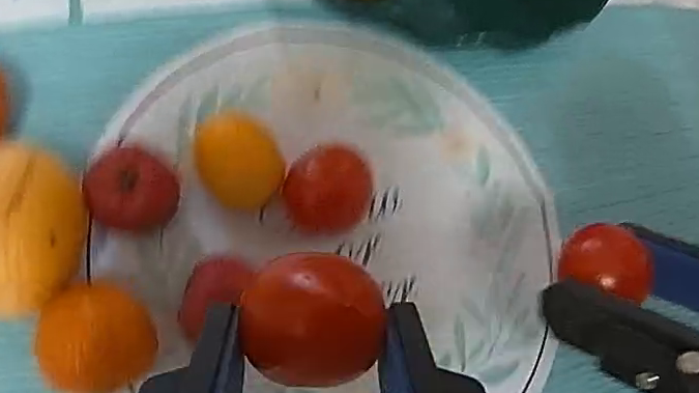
Input: 4 cm of clearance, enough for the small red tomato at pixel (313, 313)?
Output: Yep.
